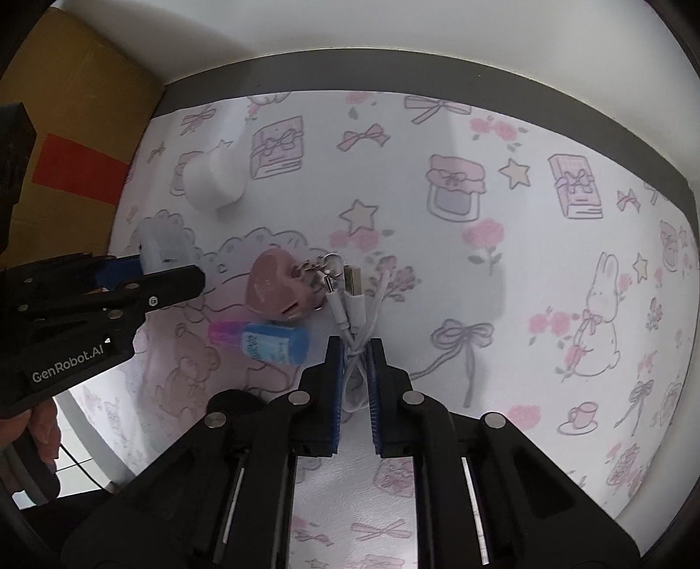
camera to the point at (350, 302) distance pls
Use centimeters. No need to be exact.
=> 13 cm
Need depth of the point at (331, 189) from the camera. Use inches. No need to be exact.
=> 6 in
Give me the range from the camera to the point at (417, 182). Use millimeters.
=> 132 mm
